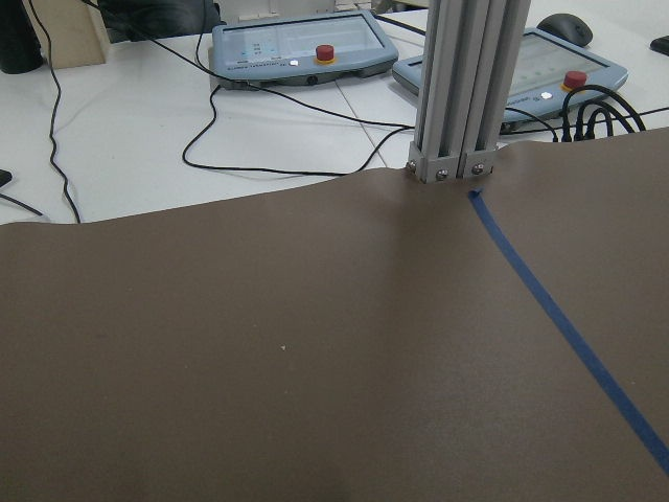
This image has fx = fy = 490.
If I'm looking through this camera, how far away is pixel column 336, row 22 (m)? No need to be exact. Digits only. 0.87
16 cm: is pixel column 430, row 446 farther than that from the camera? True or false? True
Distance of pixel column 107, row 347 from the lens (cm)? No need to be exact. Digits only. 29
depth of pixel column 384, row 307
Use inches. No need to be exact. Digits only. 12
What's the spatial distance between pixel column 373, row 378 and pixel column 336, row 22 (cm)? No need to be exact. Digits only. 77
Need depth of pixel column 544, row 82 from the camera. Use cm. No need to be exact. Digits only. 70
